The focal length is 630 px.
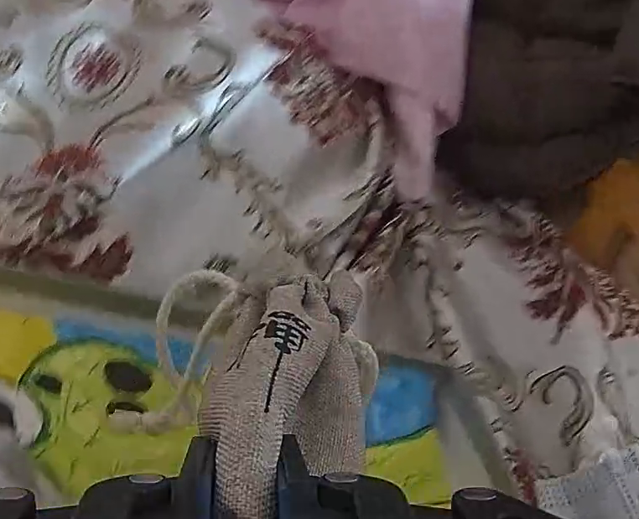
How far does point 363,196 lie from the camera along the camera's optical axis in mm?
486

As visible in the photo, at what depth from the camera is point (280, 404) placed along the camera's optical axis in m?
0.13

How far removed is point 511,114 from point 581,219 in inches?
4.95

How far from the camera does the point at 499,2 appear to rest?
0.59 metres

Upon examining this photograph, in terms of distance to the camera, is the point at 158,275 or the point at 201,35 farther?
the point at 201,35

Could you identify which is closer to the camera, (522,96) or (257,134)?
(257,134)

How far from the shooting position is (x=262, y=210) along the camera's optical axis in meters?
0.42

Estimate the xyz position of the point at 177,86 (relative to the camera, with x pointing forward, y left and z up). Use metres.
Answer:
(0.408, 0.094, 0.118)

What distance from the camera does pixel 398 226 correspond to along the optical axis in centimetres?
51.8

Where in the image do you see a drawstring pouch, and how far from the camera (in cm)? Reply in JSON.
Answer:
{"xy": [279, 361], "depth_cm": 14.2}

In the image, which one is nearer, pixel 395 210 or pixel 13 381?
pixel 13 381

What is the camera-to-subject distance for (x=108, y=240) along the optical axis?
1.165 feet

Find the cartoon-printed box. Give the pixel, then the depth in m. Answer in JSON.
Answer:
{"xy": [86, 378], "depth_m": 0.293}

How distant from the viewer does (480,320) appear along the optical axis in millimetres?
462

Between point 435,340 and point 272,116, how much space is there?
201 mm

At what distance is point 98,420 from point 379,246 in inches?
10.79

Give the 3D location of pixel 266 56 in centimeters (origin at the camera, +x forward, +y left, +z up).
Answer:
(45.9, 3.8, 15.4)

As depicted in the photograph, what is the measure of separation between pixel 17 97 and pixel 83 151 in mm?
61

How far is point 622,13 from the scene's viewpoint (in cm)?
53.6
